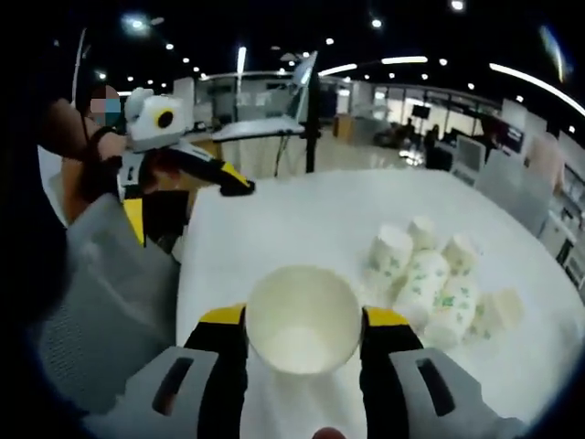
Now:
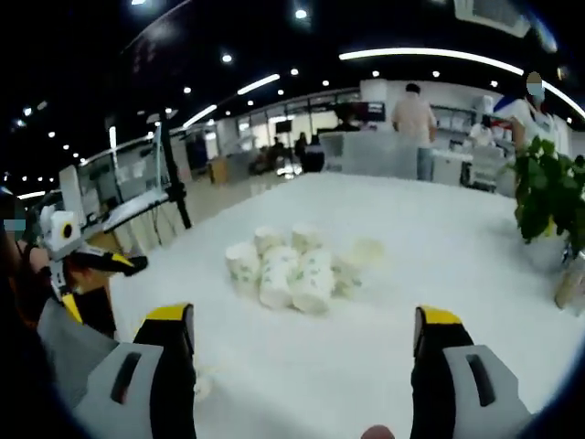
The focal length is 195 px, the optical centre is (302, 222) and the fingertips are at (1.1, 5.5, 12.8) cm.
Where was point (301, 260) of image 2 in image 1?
[448, 280]
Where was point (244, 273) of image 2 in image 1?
[390, 268]
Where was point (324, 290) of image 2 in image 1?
[462, 329]
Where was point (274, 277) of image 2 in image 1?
[424, 291]
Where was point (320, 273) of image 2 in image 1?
[467, 310]
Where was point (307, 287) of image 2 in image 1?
[450, 319]
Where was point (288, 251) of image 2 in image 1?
[443, 264]
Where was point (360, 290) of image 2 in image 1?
[486, 344]
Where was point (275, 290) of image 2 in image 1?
[418, 307]
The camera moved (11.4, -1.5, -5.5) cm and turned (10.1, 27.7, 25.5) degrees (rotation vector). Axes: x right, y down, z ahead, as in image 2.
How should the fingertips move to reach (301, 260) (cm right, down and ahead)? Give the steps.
Same point in image 1: (448, 280)
Lens distortion: too large to triangulate
Depth ≈ 31.1 cm
Right of the camera = (x − centre x) × depth / focal length = (301 − 302) × 31.1 / 195 = -0.2 cm
Down from the camera = (y − centre y) × depth / focal length = (260 − 222) × 31.1 / 195 = 6.1 cm
Offset = (right, down, depth) − fingertips = (-0.2, 6.1, 31.1) − (1.1, 5.5, 12.8) = (-1.3, 0.6, 18.3) cm
Between the fingers? no
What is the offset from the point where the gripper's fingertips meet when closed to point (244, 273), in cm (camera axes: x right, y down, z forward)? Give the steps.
Same point in image 1: (390, 268)
Lens distortion: too large to triangulate
Depth ≈ 29.6 cm
Right of the camera ≈ -9.3 cm
Down from the camera ≈ 8.3 cm
Offset = (right, down, depth) − fingertips = (-9.3, 8.3, 29.6) − (1.1, 5.5, 12.8) = (-10.4, 2.8, 16.8) cm
Between the fingers? no
